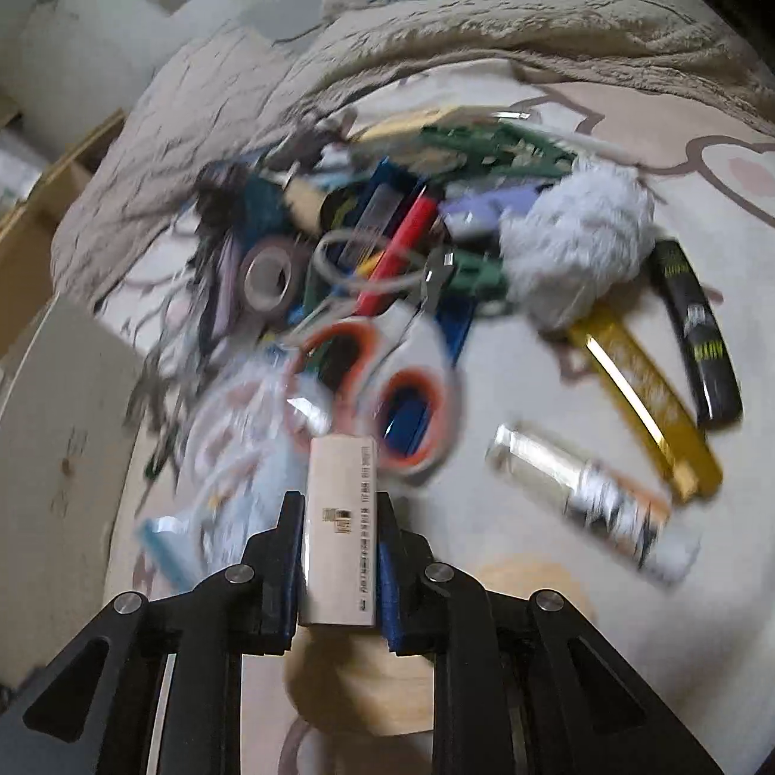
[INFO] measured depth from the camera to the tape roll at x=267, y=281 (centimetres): 15.9
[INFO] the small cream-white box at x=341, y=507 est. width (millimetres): 20
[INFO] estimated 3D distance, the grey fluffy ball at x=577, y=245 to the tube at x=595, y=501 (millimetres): 74
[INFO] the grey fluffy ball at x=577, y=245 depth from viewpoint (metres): 0.082
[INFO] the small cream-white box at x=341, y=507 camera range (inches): 3.8
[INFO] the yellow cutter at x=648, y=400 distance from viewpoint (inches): 3.1
